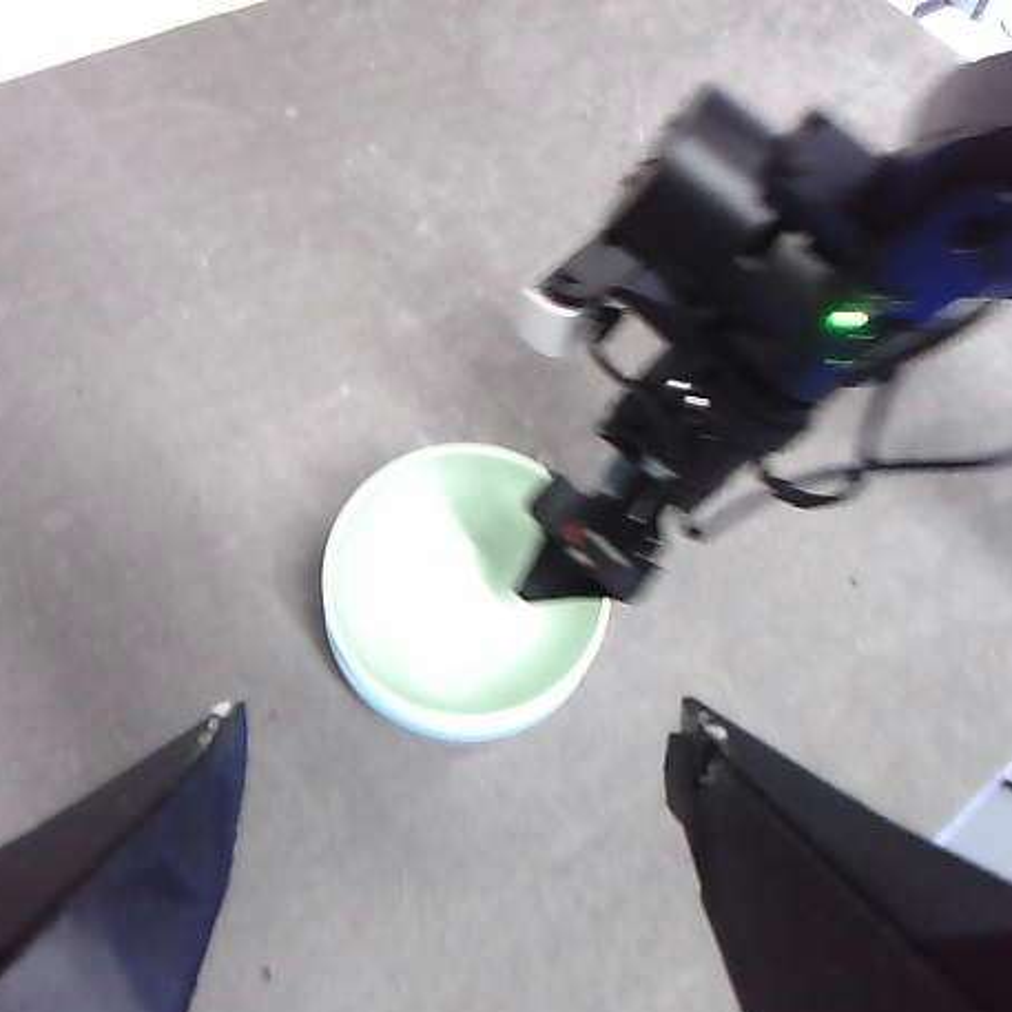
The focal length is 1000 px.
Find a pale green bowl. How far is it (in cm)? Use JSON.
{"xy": [457, 658], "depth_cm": 52.7}
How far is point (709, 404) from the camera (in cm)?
39.7
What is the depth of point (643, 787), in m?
0.523
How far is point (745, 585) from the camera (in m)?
0.599
